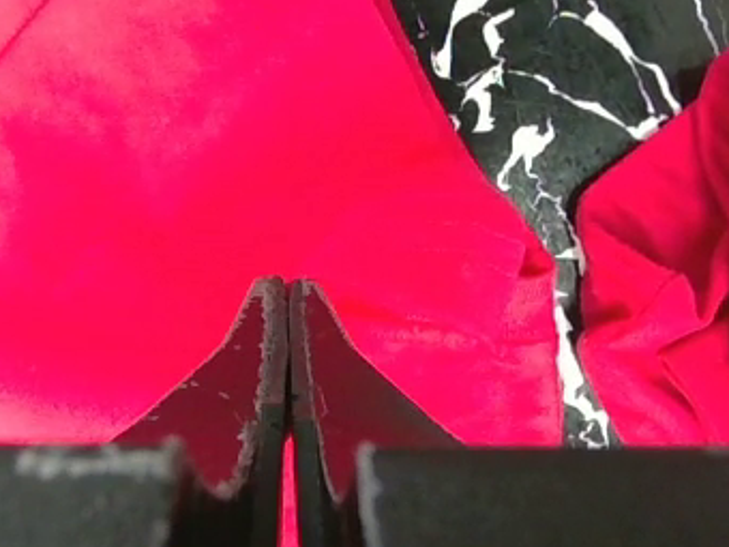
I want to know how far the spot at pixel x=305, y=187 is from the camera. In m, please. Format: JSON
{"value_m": 0.237}
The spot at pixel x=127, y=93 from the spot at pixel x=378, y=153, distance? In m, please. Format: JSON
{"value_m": 0.074}
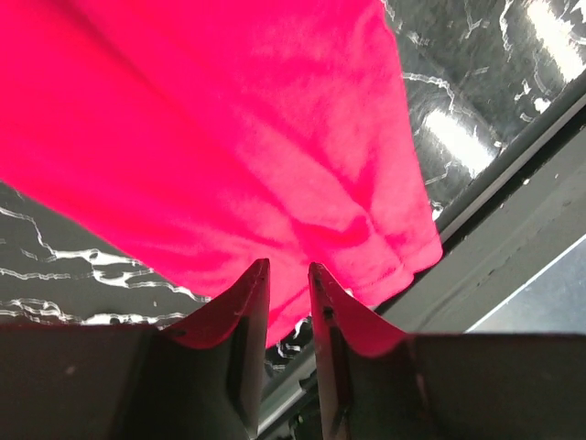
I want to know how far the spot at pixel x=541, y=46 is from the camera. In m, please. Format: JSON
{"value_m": 0.213}
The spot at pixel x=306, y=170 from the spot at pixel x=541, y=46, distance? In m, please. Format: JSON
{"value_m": 0.163}
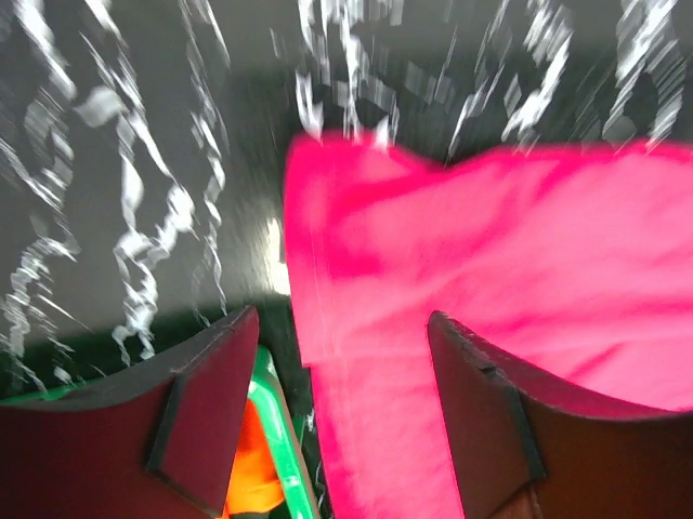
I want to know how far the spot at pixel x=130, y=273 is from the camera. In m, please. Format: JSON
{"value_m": 0.242}
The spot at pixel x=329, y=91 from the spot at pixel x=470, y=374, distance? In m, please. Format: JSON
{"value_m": 0.172}
